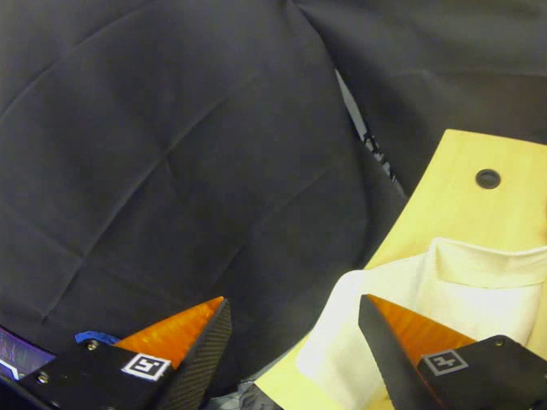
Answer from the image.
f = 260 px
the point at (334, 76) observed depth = 26 inches
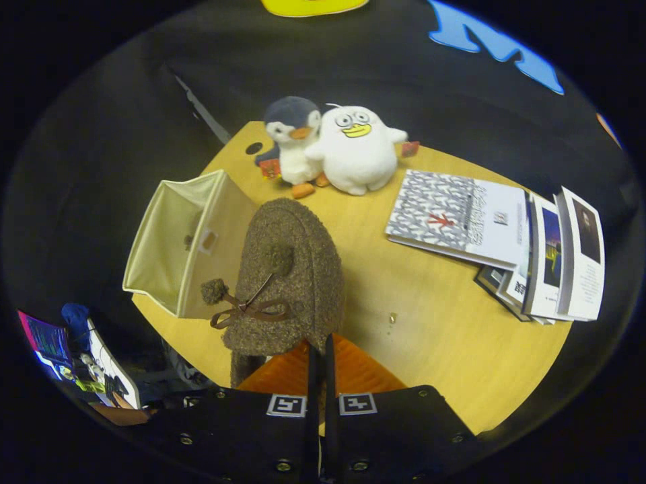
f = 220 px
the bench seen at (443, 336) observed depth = 12 inches
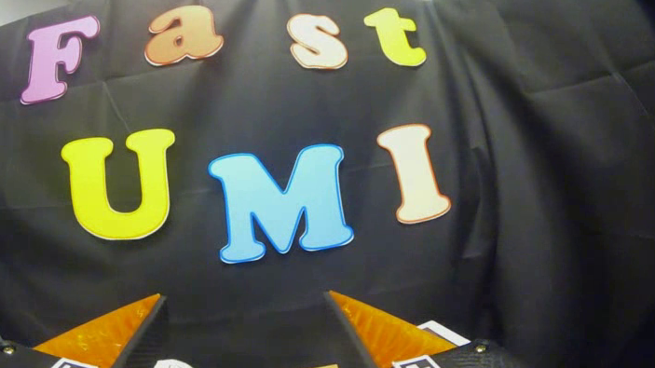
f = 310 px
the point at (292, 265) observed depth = 28 inches
